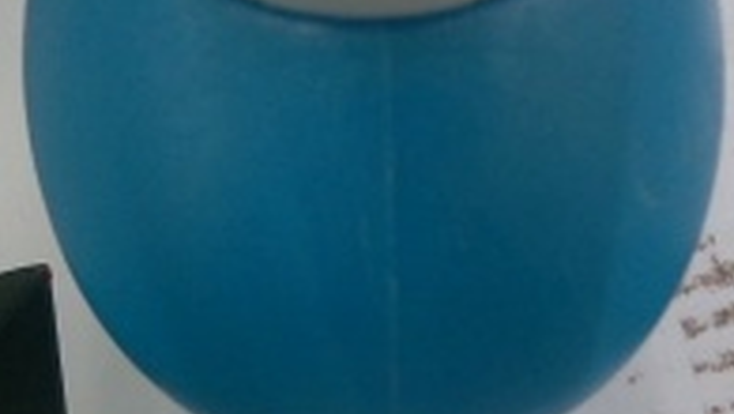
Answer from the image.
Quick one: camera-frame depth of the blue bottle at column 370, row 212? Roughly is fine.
47 mm

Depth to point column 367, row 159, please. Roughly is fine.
46 mm

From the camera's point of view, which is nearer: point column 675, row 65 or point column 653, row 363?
point column 675, row 65

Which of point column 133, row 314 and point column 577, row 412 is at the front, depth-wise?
point column 133, row 314

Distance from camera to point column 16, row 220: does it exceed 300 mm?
no

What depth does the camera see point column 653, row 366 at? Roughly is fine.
211 mm

